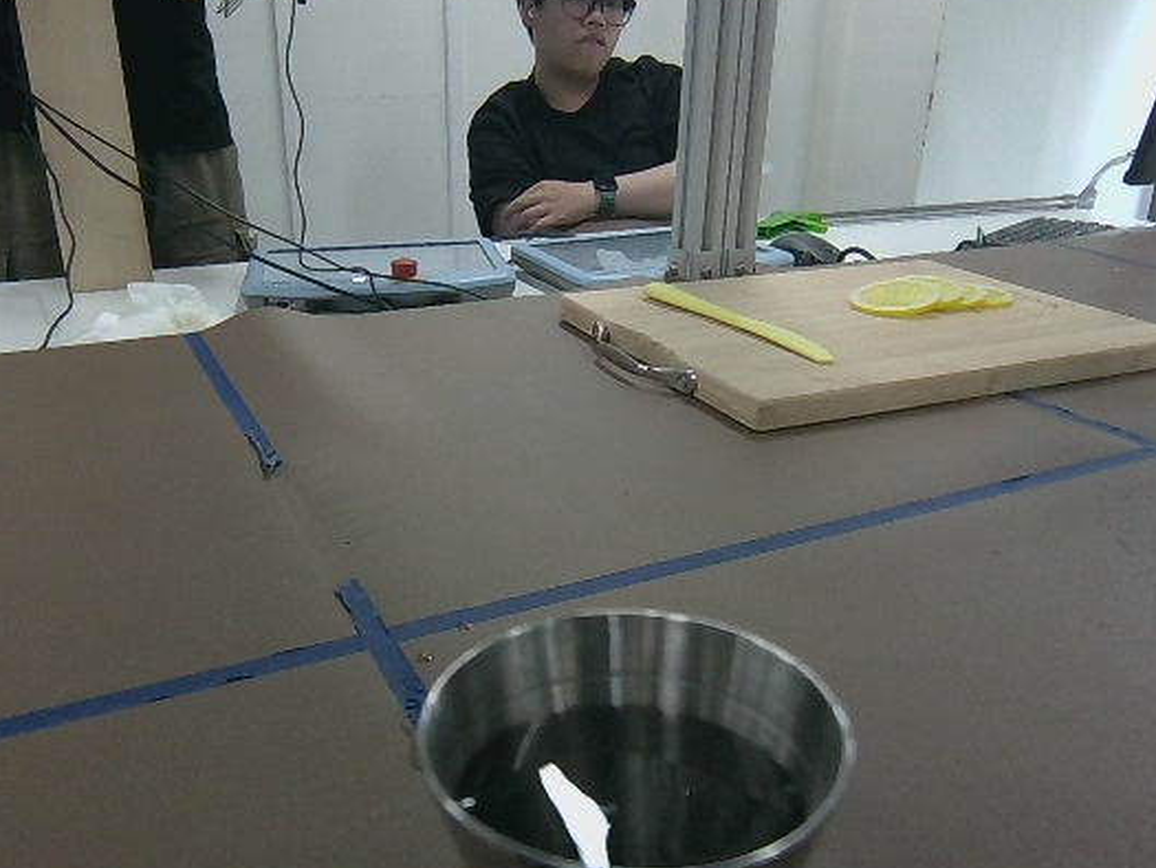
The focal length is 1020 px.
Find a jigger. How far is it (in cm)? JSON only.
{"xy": [635, 769], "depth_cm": 18.9}
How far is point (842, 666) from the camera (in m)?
0.335
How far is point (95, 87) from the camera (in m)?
1.112
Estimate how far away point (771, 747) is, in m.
0.180
